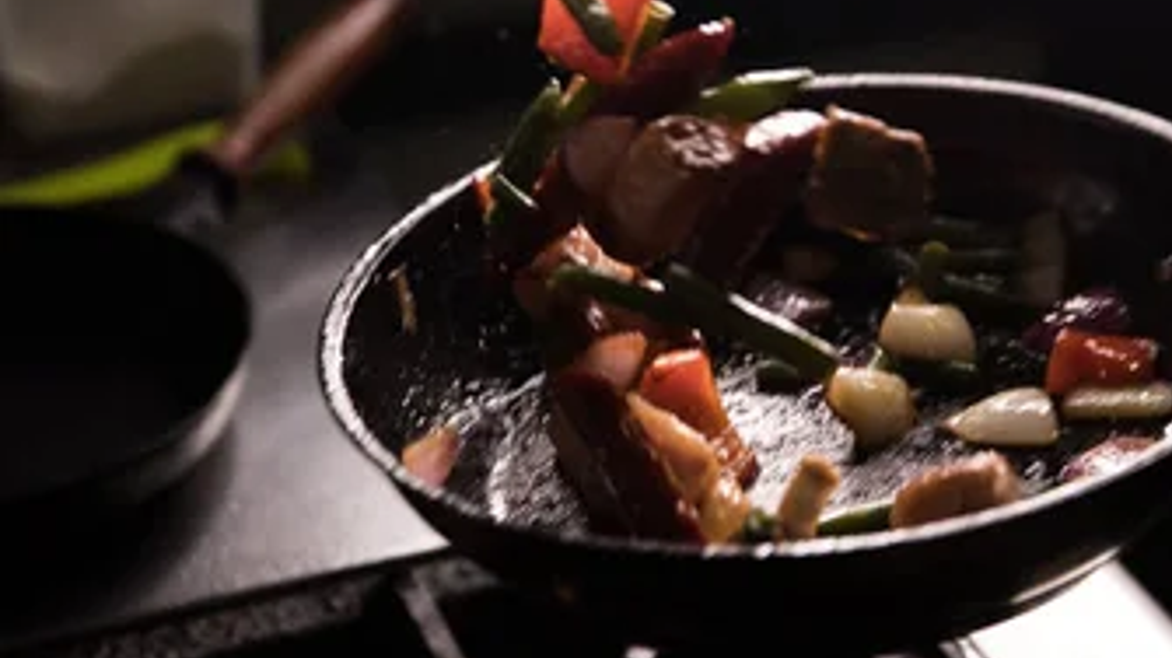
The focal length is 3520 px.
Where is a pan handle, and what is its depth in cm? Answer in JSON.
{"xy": [323, 64], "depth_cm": 149.3}
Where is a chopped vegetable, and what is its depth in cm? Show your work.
Location: (704, 313)
Edge pixels: (558, 267), (837, 358)
Apparent size = sqrt((837 - 558)**2 + (358 - 267)**2) = 293 px
Real size ~ 8.0 cm
Distance from the camera = focal length * real size / apparent size = 3520 * 8.0 / 293 = 96.1 cm
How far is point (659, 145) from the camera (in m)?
0.955
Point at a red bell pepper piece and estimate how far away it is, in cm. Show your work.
Location: (697, 407)
Edge pixels: (659, 355), (753, 477)
Apparent size = sqrt((753 - 659)**2 + (477 - 355)**2) = 154 px
Real size ~ 4.2 cm
Distance from the camera = focal length * real size / apparent size = 3520 * 4.2 / 154 = 96.0 cm
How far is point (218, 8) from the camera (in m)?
1.584
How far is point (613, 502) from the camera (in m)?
0.917
